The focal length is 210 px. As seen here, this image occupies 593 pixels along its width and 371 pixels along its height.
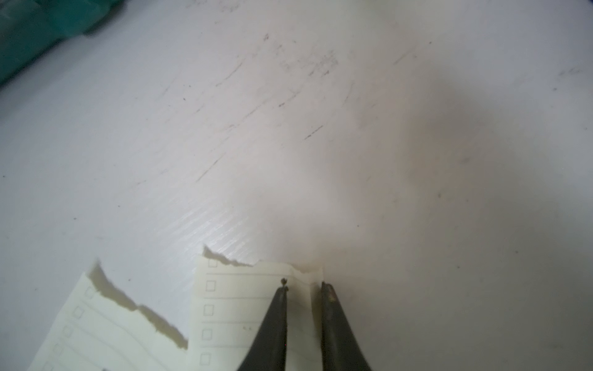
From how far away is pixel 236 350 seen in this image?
9.4cm

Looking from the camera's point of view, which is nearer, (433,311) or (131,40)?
(433,311)

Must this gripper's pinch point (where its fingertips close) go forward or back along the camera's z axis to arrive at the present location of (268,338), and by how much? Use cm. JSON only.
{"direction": "back", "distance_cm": 2.8}

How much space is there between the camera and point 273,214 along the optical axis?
3.95 inches

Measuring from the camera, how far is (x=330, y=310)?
0.08 m

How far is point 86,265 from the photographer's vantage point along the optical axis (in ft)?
0.33

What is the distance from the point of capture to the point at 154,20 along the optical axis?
0.12 m

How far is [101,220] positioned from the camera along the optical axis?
0.337 feet

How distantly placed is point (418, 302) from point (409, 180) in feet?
0.17

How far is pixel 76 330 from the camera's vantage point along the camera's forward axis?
97 mm

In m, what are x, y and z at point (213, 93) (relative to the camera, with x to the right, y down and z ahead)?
(-0.046, -0.043, 0.109)

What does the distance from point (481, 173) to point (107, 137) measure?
7.38 inches

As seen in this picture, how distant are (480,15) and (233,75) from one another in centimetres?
13.3

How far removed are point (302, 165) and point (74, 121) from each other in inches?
4.87

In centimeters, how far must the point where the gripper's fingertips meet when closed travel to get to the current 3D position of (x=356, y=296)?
2.5

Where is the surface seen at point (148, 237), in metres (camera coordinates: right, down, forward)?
(-0.074, 0.025, 0.101)

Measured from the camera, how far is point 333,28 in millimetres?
111

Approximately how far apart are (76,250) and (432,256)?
0.17 meters

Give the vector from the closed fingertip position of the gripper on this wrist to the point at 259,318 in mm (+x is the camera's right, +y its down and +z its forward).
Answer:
(-20, 8, 0)

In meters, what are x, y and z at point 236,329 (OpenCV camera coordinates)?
(-0.030, 0.063, 0.095)

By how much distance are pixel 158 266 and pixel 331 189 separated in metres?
0.09

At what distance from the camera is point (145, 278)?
0.323 ft

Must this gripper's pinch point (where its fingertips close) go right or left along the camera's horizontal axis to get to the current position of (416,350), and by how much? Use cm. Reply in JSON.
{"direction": "right", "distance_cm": 5.0}
